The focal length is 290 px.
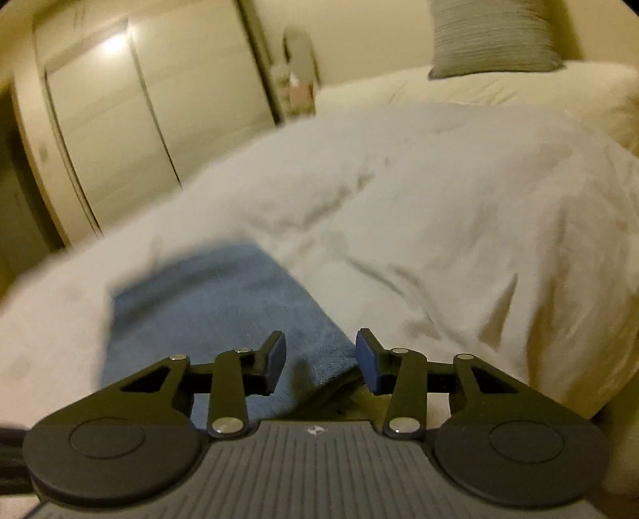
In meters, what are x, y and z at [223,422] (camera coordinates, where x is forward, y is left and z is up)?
(0.059, 0.020, -0.033)

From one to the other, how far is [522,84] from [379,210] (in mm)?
521

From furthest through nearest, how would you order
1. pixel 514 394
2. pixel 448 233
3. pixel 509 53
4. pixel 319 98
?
pixel 319 98 > pixel 509 53 > pixel 448 233 > pixel 514 394

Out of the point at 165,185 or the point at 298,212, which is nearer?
the point at 298,212

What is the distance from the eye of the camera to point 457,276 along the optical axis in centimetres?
24.9

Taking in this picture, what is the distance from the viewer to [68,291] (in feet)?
2.004

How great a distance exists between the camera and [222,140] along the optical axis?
213.3 cm

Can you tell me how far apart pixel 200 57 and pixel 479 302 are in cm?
253.0

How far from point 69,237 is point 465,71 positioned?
8.680 ft

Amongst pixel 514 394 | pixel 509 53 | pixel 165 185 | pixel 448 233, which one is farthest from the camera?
pixel 165 185

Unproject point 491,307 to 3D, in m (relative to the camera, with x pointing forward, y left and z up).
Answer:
(0.216, -0.145, -0.028)

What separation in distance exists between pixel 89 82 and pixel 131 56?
39.0cm

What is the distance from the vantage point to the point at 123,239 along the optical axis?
0.771 m

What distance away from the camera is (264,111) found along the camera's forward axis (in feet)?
7.207

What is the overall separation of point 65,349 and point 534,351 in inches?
26.37

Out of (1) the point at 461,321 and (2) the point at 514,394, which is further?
(1) the point at 461,321

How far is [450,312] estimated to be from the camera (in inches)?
9.07

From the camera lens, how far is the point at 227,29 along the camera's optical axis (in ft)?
5.782

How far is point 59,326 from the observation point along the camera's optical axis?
0.468 meters

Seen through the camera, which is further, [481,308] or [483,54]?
[483,54]

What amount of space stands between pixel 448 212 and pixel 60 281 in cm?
105.5

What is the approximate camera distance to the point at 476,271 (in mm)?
241

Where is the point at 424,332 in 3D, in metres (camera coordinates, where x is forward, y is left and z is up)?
(0.232, -0.090, -0.048)
